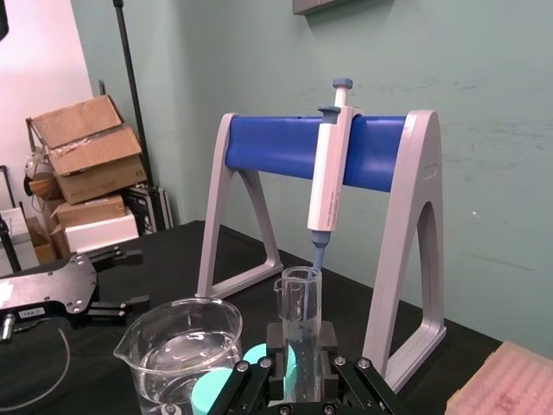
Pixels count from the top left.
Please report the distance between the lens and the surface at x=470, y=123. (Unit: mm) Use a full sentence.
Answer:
The range from the camera to the surface at x=470, y=123 is 618 mm.
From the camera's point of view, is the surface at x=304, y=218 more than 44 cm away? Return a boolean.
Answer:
True
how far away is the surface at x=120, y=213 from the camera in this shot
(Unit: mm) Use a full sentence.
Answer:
The estimated depth of the surface at x=120, y=213 from the camera is 1716 mm.
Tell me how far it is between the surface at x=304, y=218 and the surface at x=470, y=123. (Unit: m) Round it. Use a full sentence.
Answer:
From the surface at x=304, y=218 to the surface at x=470, y=123 it is 0.53 m.
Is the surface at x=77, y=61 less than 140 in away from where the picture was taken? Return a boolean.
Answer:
True
